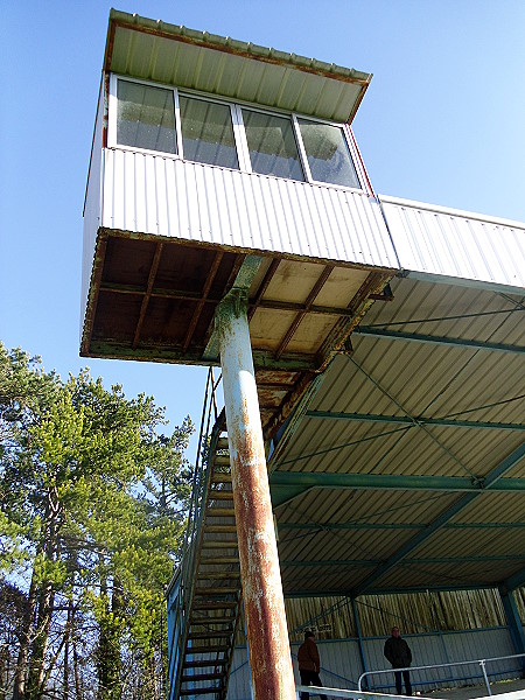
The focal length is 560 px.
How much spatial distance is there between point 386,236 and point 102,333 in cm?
504

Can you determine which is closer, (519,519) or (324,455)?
(324,455)

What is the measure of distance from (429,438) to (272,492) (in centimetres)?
453

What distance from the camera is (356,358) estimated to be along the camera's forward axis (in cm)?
1254

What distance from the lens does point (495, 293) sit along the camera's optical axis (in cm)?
1187

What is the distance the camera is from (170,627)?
16.8 m

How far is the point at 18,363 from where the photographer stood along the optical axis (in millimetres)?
29172

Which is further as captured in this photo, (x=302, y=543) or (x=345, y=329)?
(x=302, y=543)

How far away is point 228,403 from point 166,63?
578 cm

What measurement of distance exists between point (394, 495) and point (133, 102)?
13.3 metres

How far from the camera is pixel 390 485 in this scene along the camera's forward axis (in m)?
15.0

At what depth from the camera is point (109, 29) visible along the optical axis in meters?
8.70

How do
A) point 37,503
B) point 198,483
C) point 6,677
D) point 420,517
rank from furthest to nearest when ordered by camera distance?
point 37,503 > point 6,677 > point 420,517 > point 198,483

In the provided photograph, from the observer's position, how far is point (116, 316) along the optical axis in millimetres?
9336

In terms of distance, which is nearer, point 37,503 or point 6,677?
point 6,677

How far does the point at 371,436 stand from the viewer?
47.2 feet

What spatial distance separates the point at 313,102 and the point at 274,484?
8.80 metres

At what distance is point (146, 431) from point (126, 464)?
27.6 feet

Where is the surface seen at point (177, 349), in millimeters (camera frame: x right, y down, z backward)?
(-1518, -10, -9961)

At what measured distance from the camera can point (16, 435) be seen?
87.5 ft

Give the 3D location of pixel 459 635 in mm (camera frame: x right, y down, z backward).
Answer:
(7902, 11466, -22312)

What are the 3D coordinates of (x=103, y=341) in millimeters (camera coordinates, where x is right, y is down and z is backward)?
(-2719, -149, -9477)

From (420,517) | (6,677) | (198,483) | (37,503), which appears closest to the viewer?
(198,483)
